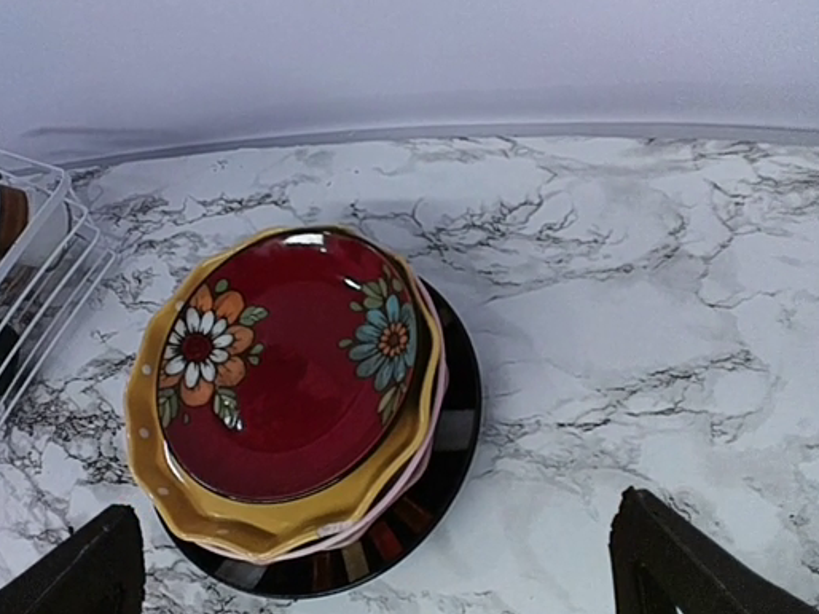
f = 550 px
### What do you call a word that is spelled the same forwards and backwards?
A word that reads the same in both directions is called a palindrome.

### Along the gripper's axis, how far is the stacked plates seen at x=286, y=362 ahead of the jaws in cm? Just the number.
17.8

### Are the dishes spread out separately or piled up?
Piled up in a stack

### How far left/right must the TCP travel to sit in line with the stacked plates seen at x=286, y=362 in cm? Just the number. Use signs: + is right.
-4.7

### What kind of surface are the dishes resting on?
A white marble-patterned surface with grey veins

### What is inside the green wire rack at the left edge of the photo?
The wire rack is white, not green, and some dark and brown items can be partly seen in it.

